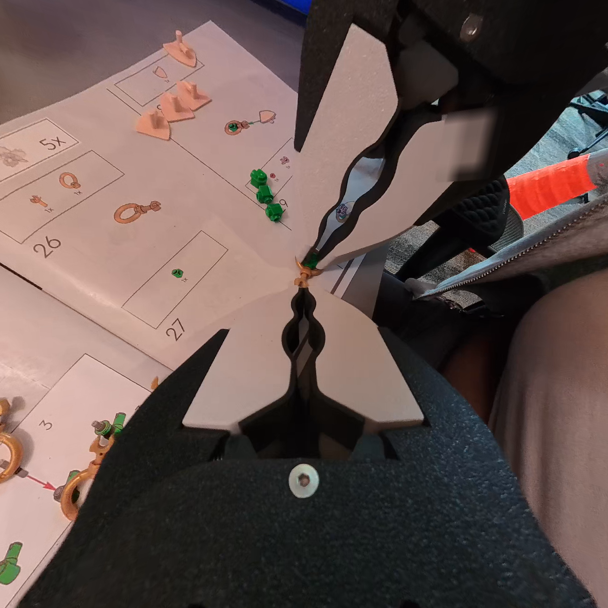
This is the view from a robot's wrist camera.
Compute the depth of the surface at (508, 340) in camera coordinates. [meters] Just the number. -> 0.207
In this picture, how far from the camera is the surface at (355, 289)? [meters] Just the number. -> 0.160
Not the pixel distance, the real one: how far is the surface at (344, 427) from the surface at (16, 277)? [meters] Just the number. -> 0.142
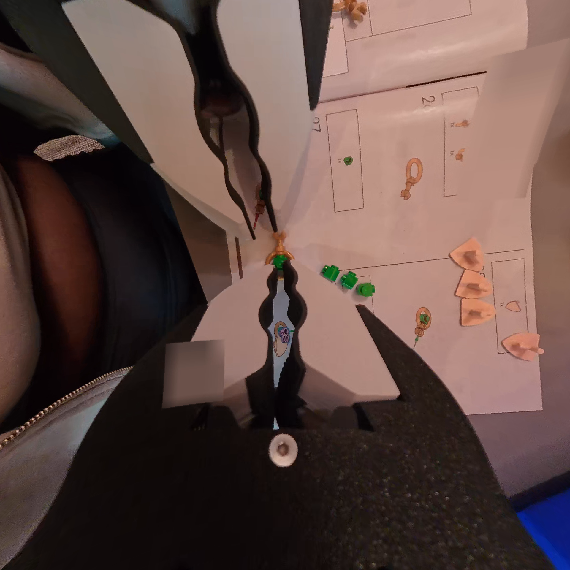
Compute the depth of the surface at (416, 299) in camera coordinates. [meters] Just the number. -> 0.144
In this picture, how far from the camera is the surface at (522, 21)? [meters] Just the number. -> 0.128
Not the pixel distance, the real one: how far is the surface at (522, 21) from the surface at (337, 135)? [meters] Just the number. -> 0.111
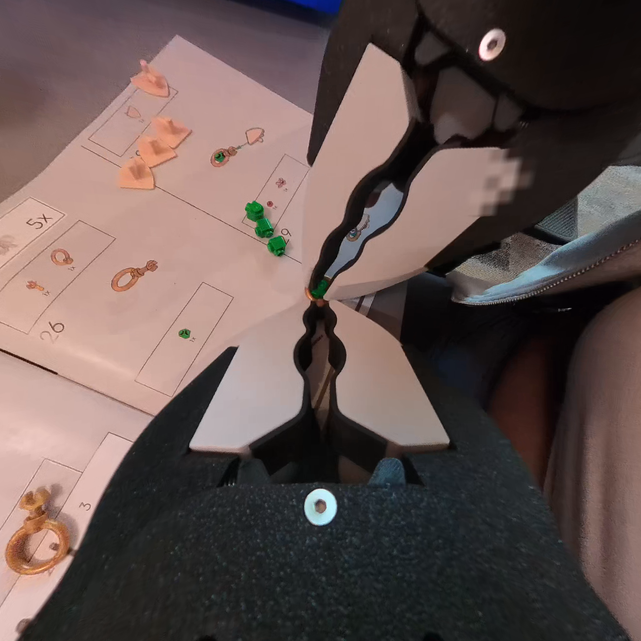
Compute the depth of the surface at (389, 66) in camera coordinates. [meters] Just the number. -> 0.083
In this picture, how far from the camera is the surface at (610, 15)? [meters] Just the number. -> 0.060
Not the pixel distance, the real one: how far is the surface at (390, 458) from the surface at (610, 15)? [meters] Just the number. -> 0.111
